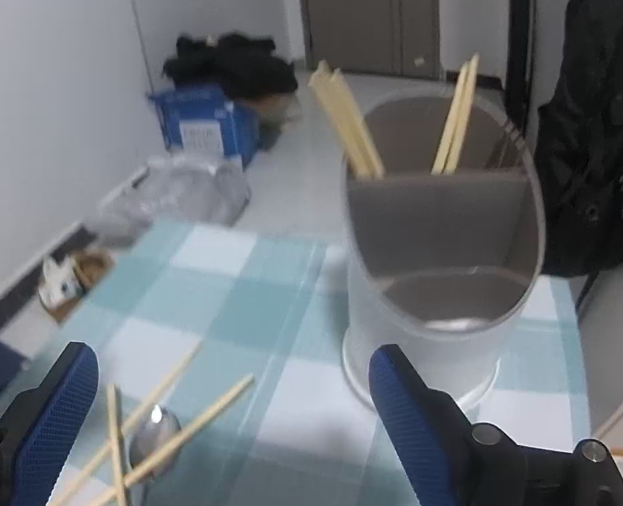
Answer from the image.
depth to the checked tablecloth at (278, 309): 0.338 meters.
frosted utensil holder pixel: (440, 282)
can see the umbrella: No.
camera range to the point at (425, 330): 0.188 meters.
larger camera distance the point at (272, 382) or the point at (313, 111): The point at (313, 111).
metal spoon (x, y): (154, 436)
